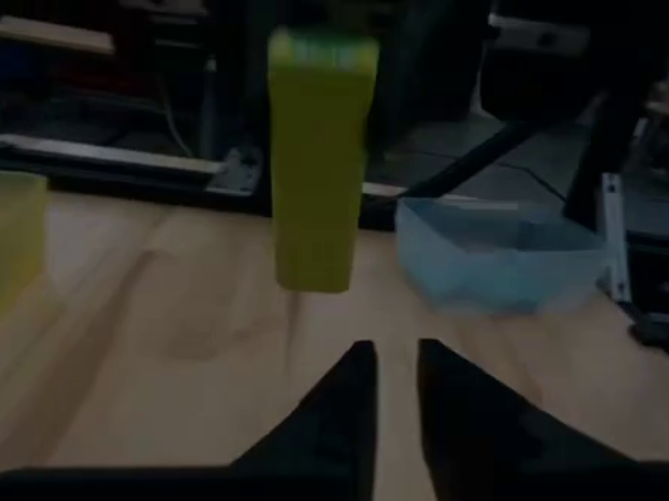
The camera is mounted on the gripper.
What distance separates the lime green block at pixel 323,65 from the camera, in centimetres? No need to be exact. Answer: Depth: 11 cm.
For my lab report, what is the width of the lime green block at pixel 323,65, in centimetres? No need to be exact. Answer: roughly 2 cm
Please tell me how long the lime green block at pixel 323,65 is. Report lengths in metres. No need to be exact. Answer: Approximately 0.07 m.
